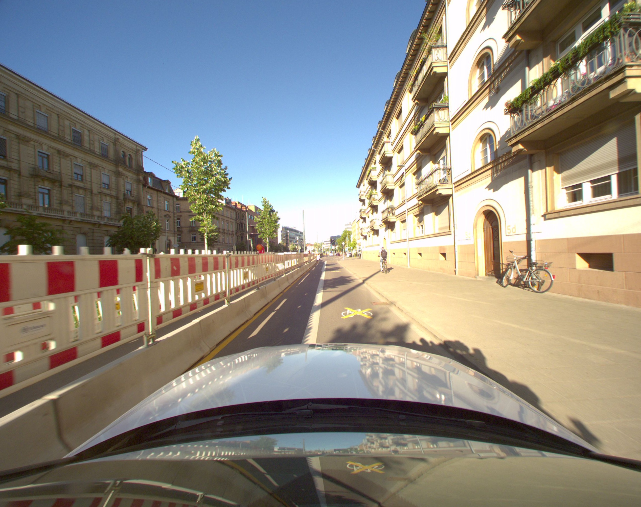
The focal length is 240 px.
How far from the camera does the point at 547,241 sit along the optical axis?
7.16m

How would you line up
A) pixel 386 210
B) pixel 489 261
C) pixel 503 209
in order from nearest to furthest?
pixel 503 209 → pixel 489 261 → pixel 386 210

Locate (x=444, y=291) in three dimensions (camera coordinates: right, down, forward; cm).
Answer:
(408, 132, 818)

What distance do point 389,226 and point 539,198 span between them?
18.8m

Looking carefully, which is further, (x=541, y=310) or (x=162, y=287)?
(x=541, y=310)

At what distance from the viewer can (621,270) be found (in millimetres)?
5382

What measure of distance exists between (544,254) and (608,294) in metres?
1.89

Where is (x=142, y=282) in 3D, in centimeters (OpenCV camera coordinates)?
(-206, 34, 270)

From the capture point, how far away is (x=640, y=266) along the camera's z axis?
5.06 metres

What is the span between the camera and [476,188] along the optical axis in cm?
1054

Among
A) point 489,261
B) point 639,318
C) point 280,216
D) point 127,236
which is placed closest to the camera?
point 639,318

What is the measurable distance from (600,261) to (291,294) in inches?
353

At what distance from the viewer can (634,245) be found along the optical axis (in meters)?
5.13

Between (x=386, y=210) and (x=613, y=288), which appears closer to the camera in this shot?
(x=613, y=288)

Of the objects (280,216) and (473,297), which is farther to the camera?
(280,216)

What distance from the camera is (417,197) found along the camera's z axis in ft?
49.8

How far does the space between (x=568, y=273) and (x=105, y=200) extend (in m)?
44.1

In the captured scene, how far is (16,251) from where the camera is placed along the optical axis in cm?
1912

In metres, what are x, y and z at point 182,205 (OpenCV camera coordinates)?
(-34.59, -11.03, 58.09)

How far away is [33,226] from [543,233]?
1331 inches

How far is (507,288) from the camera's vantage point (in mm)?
8018

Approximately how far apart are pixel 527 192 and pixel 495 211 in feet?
5.14

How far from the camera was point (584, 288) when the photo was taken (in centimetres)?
616
